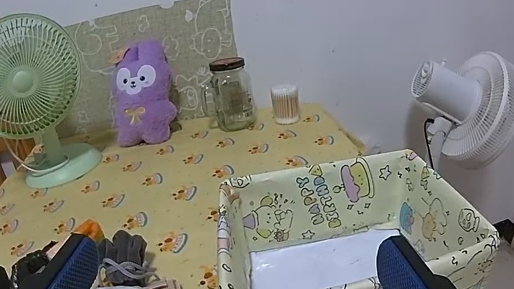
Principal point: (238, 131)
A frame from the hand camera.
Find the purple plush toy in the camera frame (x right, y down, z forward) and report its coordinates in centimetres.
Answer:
(-18.8, -6.3, 68.5)
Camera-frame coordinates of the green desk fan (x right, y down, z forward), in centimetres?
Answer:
(-34.5, -12.4, 47.1)
